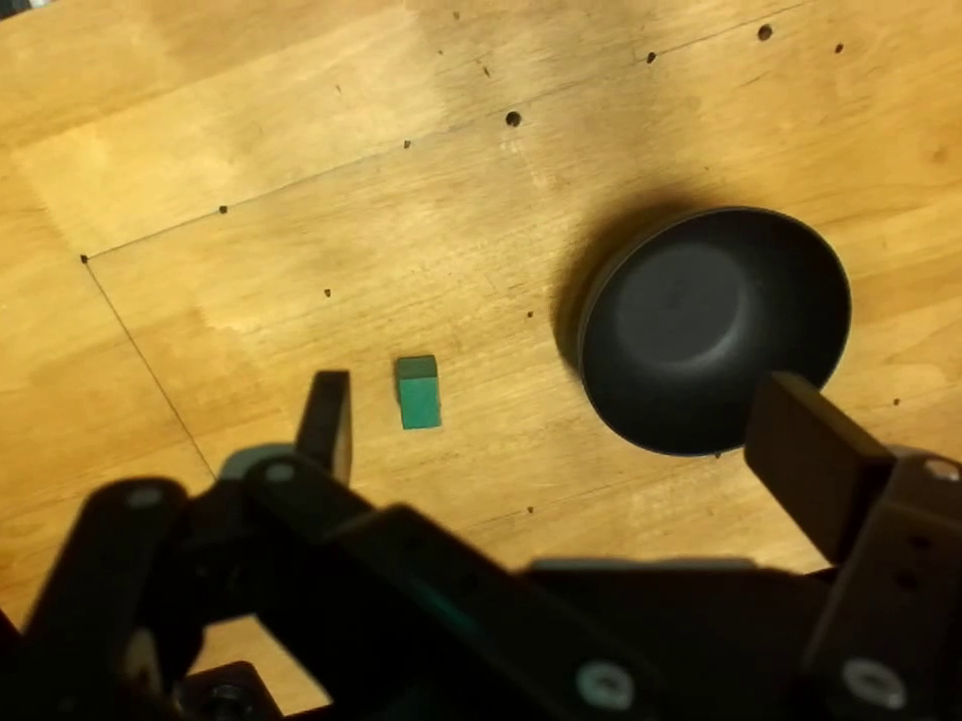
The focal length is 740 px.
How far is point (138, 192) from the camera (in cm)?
49.2
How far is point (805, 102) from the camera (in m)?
0.49
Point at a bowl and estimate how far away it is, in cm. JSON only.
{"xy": [710, 320], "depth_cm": 55.1}
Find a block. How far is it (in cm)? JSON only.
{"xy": [420, 392], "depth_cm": 53.1}
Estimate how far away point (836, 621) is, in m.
0.07
